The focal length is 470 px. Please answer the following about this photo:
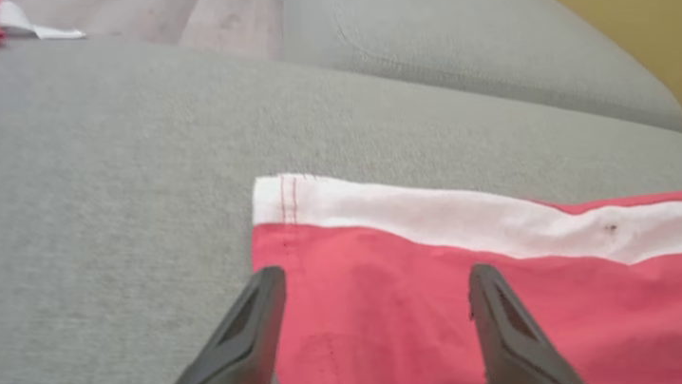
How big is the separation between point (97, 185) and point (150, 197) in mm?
23

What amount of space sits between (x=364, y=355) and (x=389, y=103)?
0.759 ft

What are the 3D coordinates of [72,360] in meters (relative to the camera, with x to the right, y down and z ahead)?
(-0.084, 0.053, 0.145)

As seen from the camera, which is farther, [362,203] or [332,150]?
[332,150]

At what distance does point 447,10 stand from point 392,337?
1.980 ft

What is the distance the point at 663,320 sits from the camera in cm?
17.1

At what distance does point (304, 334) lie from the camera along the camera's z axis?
144 millimetres

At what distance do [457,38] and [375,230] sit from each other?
47.9 centimetres

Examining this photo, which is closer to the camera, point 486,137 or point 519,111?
point 486,137

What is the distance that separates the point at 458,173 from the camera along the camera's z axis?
0.268 m

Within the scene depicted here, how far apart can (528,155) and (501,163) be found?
0.031 m

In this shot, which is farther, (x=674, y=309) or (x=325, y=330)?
(x=674, y=309)

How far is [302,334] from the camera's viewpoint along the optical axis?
14.4 cm

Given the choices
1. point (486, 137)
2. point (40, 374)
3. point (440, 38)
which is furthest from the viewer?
point (440, 38)

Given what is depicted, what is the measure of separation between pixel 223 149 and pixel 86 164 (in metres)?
0.062

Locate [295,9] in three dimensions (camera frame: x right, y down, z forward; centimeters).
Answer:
(-8.0, -33.4, 89.5)

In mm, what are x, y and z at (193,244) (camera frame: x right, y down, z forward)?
(-59, 21, 190)

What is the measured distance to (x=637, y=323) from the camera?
0.173 m

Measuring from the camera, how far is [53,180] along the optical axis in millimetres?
207

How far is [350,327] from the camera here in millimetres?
146

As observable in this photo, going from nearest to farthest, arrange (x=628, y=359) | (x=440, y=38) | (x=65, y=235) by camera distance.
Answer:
1. (x=628, y=359)
2. (x=65, y=235)
3. (x=440, y=38)

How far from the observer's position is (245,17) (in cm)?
153.7

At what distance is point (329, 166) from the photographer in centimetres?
25.0
